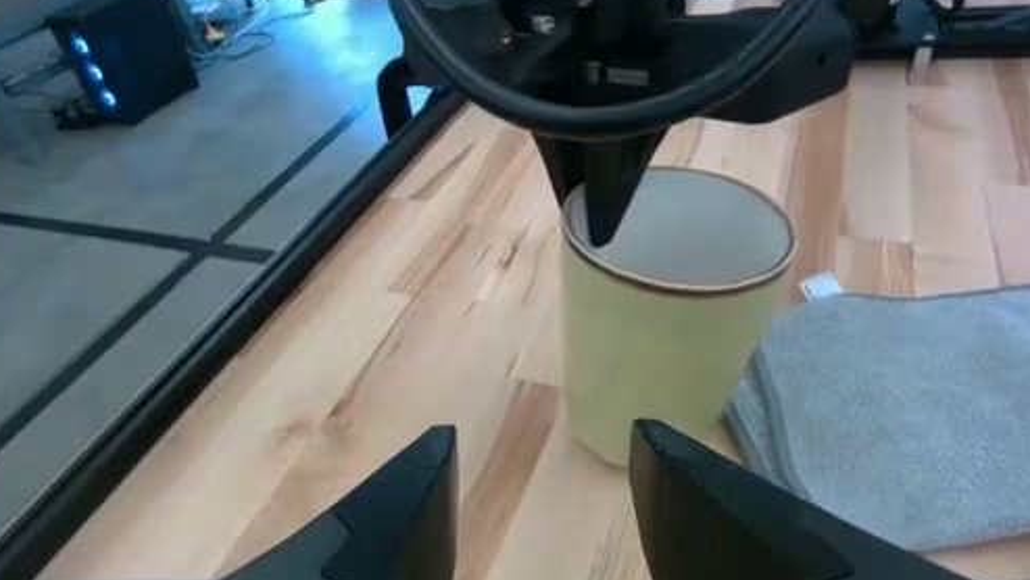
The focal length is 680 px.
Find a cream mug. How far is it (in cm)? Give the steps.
Pixel: (672, 293)
Opposite edges: (563, 316), (772, 316)
Apparent size = 772 - 563 = 209 px
Actual size ≈ 8.5 cm
Distance = focal length · actual size / apparent size = 680 · 8.5 / 209 = 27.7 cm
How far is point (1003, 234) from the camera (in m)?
0.426
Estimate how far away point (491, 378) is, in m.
0.405
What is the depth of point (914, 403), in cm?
32.8
